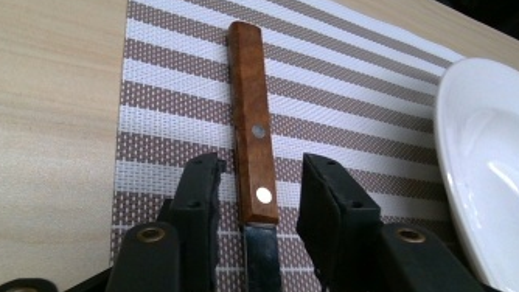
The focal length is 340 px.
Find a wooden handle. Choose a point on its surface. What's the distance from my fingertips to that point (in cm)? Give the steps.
Where the fingertips would meet: at (263, 185), depth ≈ 11.2 cm
Wooden handle: at (257, 177), depth ≈ 12.1 cm
Forward = object depth - fingertip depth = 12.1 - 11.2 = 0.9 cm
Right of the fingertips ≈ -0.1 cm
Down from the fingertips ≈ -0.2 cm
Total distance = sqrt(forward^2 + right^2 + down^2) = sqrt(0.9^2 + (-0.1)^2 + (-0.2)^2) = 0.9 cm
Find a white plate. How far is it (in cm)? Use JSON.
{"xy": [498, 112], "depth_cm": 19.9}
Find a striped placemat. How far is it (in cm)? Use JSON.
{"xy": [355, 72], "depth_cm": 20.1}
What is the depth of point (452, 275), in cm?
5.8
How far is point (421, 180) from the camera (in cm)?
18.4
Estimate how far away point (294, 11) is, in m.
0.201
